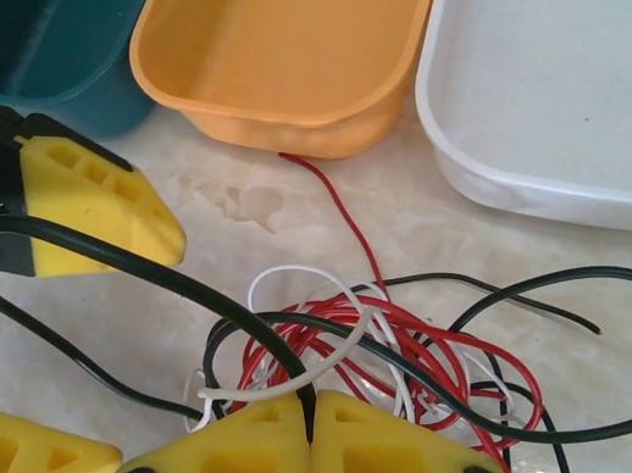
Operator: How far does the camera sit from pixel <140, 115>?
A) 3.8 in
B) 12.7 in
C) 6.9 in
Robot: B) 12.7 in
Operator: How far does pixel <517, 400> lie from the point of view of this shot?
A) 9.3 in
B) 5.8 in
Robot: A) 9.3 in
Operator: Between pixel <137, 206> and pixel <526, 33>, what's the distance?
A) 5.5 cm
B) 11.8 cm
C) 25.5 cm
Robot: C) 25.5 cm
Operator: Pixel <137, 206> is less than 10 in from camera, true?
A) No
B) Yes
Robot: B) Yes
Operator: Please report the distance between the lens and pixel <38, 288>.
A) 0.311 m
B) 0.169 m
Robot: A) 0.311 m
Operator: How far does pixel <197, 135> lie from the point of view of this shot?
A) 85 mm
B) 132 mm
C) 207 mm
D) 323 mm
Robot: D) 323 mm
